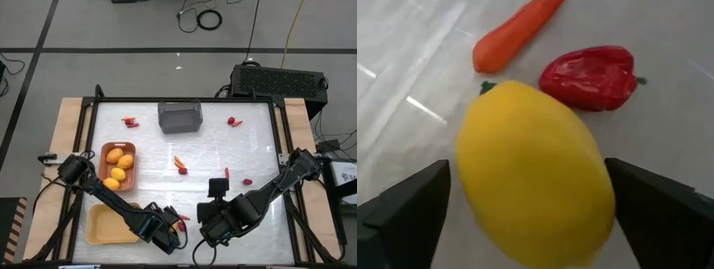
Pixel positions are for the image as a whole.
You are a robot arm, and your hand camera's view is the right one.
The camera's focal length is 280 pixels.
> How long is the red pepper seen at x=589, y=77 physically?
3.8 cm
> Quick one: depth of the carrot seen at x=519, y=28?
11.4 cm
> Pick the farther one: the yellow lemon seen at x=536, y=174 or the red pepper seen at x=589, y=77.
the red pepper
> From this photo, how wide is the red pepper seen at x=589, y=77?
2.5 cm
